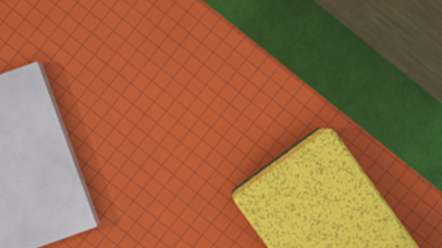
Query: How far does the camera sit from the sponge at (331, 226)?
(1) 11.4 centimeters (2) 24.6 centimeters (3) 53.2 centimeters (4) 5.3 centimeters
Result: (2) 24.6 centimeters
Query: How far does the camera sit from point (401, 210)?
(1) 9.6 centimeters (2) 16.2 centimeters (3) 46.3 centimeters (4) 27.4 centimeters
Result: (4) 27.4 centimeters
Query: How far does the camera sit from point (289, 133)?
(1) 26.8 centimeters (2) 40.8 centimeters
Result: (1) 26.8 centimeters
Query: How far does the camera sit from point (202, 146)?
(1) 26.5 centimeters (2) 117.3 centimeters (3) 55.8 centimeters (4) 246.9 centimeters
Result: (1) 26.5 centimeters
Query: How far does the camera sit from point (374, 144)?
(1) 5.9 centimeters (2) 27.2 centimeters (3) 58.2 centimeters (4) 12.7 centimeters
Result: (2) 27.2 centimeters
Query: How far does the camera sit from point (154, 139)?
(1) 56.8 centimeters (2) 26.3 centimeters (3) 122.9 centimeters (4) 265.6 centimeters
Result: (2) 26.3 centimeters
